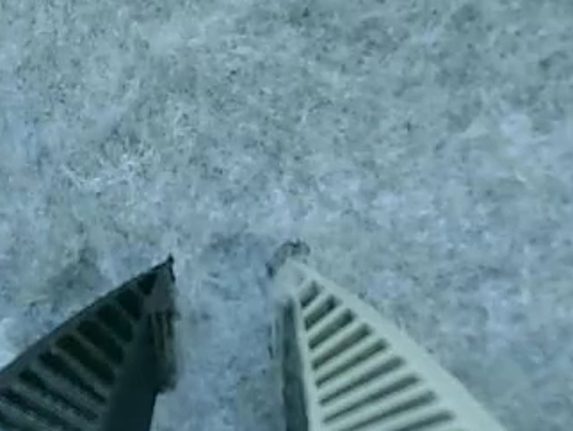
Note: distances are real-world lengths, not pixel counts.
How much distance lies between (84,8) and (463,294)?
0.079m

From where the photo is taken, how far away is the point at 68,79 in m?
0.139

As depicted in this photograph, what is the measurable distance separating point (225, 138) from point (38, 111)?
0.037m

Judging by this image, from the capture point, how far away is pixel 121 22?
5.31 inches

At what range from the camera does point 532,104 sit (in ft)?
0.381

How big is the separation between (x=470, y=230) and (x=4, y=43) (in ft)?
0.289

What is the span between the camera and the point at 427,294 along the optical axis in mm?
122

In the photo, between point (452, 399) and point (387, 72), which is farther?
point (387, 72)

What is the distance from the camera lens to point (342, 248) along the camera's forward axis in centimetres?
12.6

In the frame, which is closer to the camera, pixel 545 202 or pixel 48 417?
pixel 48 417

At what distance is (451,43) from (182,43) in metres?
0.043

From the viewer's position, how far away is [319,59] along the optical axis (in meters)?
0.125

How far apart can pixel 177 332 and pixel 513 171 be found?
2.33 inches

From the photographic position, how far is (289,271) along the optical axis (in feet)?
0.412

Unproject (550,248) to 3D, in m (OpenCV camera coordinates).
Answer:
(0.036, 0.004, 0.117)

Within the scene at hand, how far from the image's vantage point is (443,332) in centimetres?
12.2

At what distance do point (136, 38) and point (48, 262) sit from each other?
1.70 inches

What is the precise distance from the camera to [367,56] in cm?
12.3

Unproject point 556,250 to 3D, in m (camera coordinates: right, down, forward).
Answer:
(0.037, 0.005, 0.116)

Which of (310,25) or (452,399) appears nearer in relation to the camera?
(452,399)

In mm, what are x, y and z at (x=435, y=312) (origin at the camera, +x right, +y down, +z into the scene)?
(22, 14, 122)
